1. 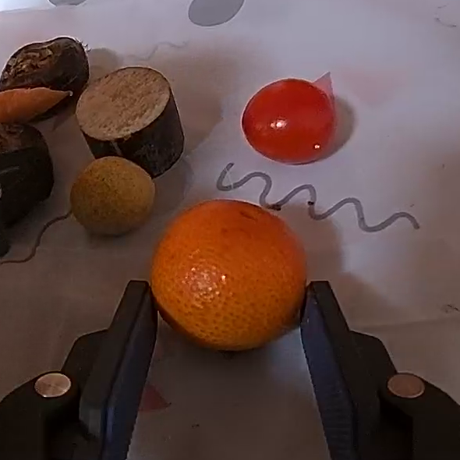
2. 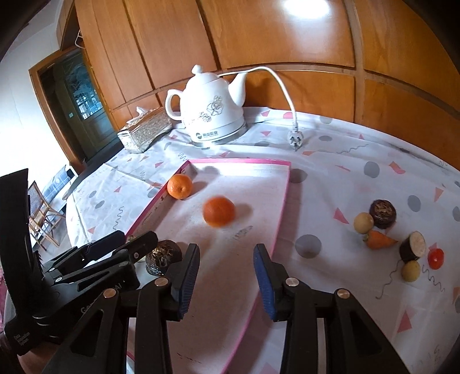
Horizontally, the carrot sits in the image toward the right.
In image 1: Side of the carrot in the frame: left.
